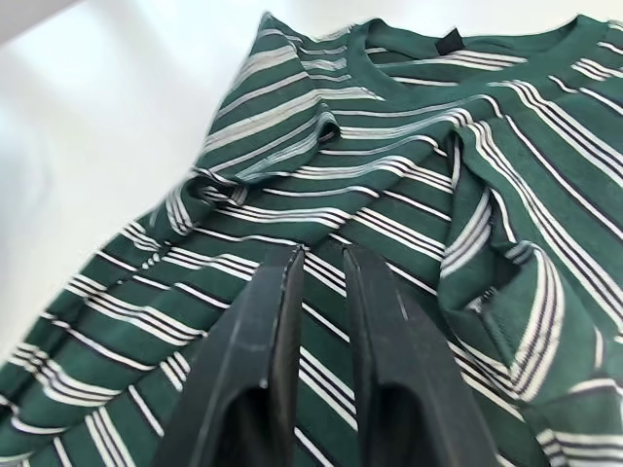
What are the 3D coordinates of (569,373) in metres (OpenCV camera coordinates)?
(0.092, 0.046, 0.107)

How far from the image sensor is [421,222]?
153mm

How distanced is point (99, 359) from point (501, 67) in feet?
0.948

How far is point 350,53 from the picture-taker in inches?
9.29

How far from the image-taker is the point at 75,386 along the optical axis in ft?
0.474

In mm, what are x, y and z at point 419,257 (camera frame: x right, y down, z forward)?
(51, 6, 145)

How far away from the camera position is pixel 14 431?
0.139m

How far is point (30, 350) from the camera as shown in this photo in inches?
6.19

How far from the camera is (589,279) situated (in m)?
0.130

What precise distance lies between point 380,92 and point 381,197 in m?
0.093

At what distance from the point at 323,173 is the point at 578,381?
0.150m

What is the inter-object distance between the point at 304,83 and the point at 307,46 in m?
0.068

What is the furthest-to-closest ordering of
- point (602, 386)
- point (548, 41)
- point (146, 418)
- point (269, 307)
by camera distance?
point (548, 41) > point (146, 418) > point (602, 386) > point (269, 307)

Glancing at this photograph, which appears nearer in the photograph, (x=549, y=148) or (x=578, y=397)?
(x=578, y=397)

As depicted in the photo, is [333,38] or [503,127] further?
[333,38]

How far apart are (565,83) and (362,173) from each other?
0.135 metres

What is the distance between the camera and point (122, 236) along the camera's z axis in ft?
0.609

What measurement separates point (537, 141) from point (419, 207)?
7.7cm

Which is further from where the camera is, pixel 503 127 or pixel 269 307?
pixel 503 127

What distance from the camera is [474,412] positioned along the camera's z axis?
5.1cm

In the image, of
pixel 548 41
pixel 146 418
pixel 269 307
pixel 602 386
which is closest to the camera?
pixel 269 307

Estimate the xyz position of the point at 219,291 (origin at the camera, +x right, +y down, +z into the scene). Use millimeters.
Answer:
(-49, 23, 150)

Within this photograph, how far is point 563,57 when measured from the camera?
0.593ft
